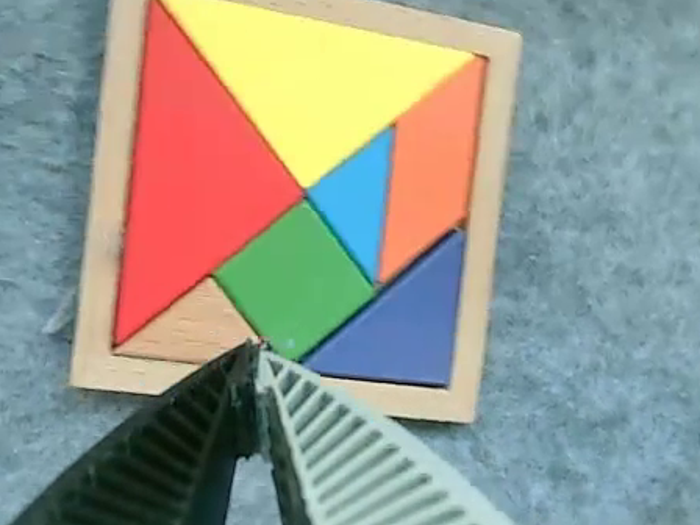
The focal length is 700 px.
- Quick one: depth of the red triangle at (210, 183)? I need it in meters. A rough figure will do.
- Its depth is about 0.20 meters.
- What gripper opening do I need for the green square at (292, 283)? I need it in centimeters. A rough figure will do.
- Just about 3 centimeters.
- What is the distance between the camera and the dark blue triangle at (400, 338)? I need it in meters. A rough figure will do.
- Around 0.21 meters.
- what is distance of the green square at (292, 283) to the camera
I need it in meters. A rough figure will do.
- Maybe 0.20 meters.
